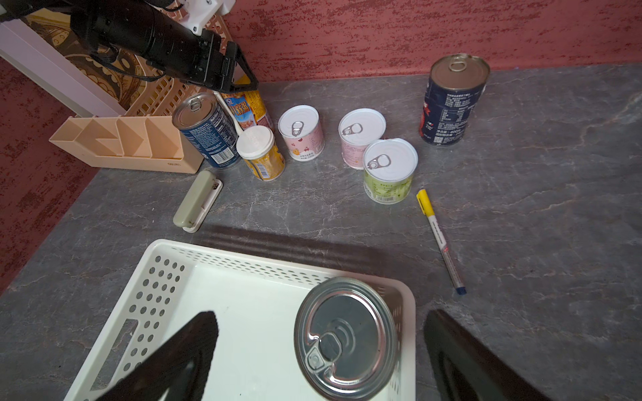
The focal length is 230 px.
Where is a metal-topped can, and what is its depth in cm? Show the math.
Pixel: (346, 344)
Edge pixels: (294, 338), (397, 338)
Apparent size = 397 - 294 = 103 px
Real size ~ 8.5 cm
Distance = focal length * real size / apparent size = 230 * 8.5 / 103 = 19.0 cm
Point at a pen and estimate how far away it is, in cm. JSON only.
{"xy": [422, 196], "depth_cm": 34.0}
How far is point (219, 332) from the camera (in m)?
0.31
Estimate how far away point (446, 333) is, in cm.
7.9
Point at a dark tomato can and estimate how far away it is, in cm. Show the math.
Pixel: (201, 119)
Edge pixels: (194, 146), (228, 114)
Apparent size = sqrt((228 - 194)**2 + (146 - 114)**2) = 47 px
Real size ~ 8.1 cm
Distance = focal length * real size / apparent size = 230 * 8.1 / 47 = 39.6 cm
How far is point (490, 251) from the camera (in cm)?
29.5
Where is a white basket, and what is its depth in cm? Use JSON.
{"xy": [252, 290], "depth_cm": 33.2}
